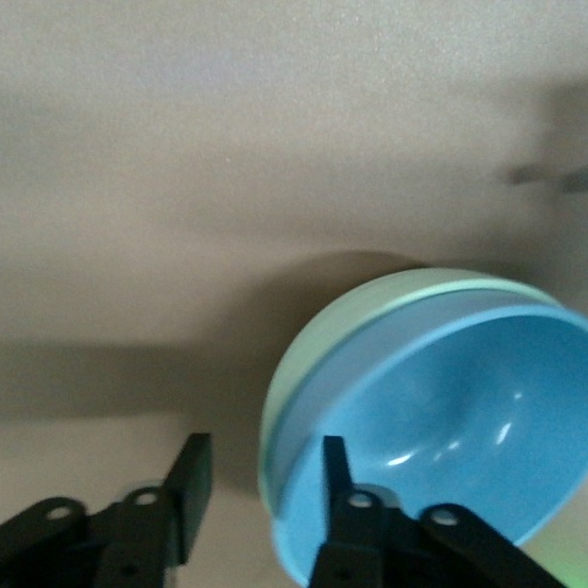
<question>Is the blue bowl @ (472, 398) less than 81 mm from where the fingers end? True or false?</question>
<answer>false</answer>
